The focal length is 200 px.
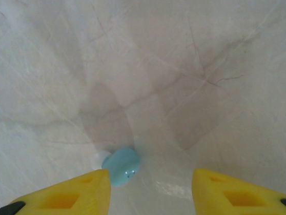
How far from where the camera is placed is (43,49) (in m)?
0.12

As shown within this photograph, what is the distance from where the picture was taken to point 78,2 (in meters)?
0.10

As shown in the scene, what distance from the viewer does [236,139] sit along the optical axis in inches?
3.58

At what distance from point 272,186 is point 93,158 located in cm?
9.3

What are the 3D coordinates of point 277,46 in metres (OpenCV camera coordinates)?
(0.054, -0.024, 0.079)

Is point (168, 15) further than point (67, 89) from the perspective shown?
No

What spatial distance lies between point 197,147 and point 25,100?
0.11 m

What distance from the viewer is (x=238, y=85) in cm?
8.6

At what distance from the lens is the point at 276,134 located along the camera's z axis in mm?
85

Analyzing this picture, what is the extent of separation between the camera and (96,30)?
0.10m

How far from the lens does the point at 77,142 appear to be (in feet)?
0.39

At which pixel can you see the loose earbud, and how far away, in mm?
(120, 166), 100 mm

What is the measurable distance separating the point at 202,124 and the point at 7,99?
0.12 meters

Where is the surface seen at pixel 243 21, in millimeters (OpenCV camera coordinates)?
(41, -35, 81)

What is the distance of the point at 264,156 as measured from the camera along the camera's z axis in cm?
8.9

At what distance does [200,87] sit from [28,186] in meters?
0.13

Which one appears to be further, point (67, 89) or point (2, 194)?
point (2, 194)

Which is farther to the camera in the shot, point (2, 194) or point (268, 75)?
point (2, 194)
